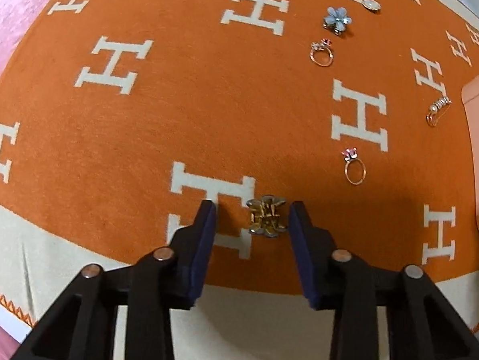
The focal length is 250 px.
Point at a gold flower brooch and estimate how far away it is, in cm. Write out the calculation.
Position in the image: (266, 215)
Edge pixels: (265, 195), (265, 236)
Size in pixels = 236 - 195 = 41 px
Real size ≈ 2.2 cm
Distance = focal length * real size / size in pixels = 250 * 2.2 / 41 = 13.4 cm
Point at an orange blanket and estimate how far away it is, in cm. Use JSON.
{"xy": [170, 99], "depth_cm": 14.0}
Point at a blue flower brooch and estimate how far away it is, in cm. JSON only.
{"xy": [336, 19], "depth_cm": 16.6}
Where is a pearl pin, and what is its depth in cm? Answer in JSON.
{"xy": [437, 109], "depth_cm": 16.9}
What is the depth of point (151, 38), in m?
0.15
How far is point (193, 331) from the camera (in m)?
0.10
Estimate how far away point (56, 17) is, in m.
0.15
